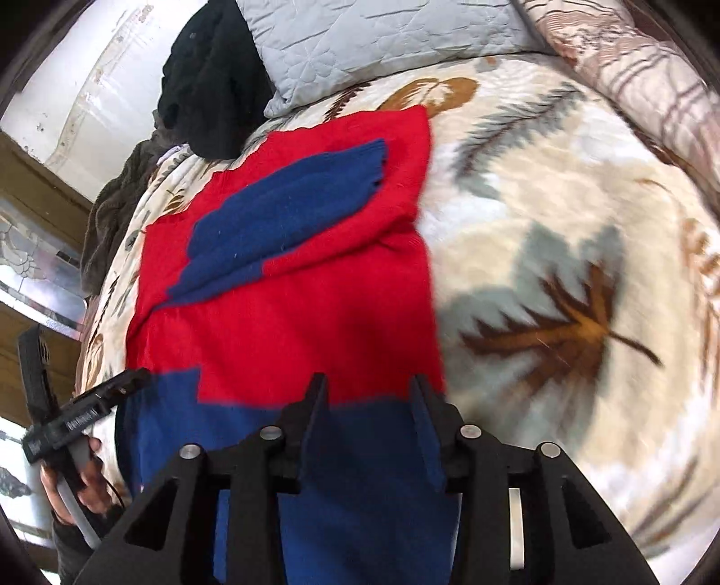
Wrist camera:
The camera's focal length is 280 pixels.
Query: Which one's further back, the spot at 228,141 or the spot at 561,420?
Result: spot at 228,141
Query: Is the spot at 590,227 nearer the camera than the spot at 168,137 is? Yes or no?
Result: Yes.
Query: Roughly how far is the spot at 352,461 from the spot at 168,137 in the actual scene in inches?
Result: 30.7
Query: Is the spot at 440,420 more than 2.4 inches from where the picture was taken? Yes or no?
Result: Yes.
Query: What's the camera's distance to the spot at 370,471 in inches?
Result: 4.7
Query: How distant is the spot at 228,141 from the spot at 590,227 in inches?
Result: 19.0
